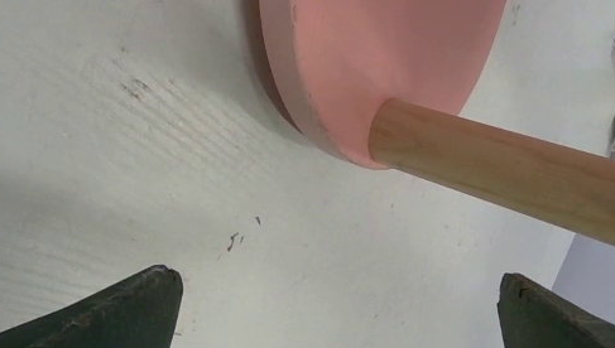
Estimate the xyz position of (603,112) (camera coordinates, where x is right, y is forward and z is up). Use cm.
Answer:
(40.9, 72.8, 8.6)

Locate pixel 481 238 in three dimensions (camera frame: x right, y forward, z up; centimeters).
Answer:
(16.3, 49.4, -6.0)

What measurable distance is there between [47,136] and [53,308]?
0.06 meters

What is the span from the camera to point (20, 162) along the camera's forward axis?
0.538ft

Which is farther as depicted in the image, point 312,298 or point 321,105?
point 312,298

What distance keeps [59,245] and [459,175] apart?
14.8 centimetres

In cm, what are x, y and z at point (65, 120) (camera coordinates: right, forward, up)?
(-7.1, 17.1, 1.6)

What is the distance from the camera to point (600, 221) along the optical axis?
0.601 feet

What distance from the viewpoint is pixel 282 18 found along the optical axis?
194 millimetres

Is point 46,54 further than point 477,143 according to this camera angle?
No

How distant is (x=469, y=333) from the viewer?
559 millimetres

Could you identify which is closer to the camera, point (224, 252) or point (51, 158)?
point (51, 158)

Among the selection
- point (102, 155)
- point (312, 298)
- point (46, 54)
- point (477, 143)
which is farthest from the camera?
point (312, 298)

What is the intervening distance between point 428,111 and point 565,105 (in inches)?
16.13

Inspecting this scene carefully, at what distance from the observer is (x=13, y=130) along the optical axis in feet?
0.53

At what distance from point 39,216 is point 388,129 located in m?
0.14

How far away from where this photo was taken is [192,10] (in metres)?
0.19

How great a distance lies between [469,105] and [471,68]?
0.09m

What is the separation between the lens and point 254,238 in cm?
25.2

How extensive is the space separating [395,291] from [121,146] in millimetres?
252

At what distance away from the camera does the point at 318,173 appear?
10.81 inches

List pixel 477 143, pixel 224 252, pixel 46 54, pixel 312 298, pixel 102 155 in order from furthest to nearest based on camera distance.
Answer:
pixel 312 298
pixel 224 252
pixel 477 143
pixel 102 155
pixel 46 54

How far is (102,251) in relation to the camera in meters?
0.19
